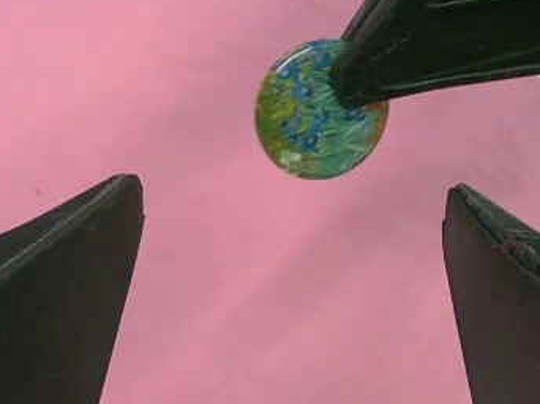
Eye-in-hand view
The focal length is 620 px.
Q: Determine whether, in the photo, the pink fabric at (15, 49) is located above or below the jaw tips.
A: above
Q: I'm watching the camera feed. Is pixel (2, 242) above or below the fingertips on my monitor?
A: below
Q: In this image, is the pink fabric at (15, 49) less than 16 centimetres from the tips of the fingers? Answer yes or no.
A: no
